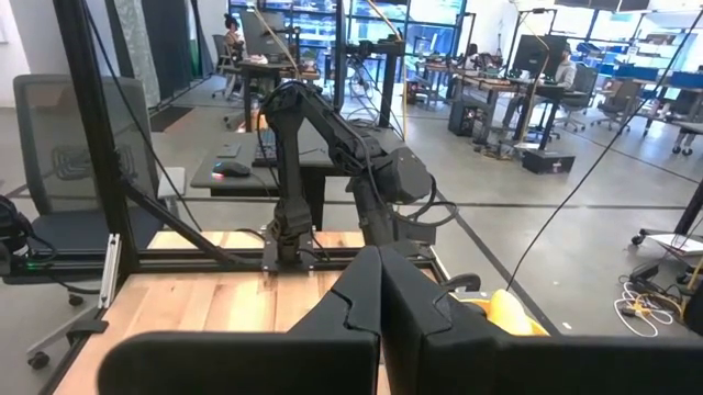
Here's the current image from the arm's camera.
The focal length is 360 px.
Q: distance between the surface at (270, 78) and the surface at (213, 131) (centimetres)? Best guess: 110.8cm.
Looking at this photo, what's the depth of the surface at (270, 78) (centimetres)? Estimated at 400.7cm.
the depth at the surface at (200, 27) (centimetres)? Roughly 580.3cm.
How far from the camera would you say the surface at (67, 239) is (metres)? I'd estimate 1.379m.
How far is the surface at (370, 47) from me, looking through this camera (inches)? Looks like 52.8in.
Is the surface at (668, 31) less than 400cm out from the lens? No
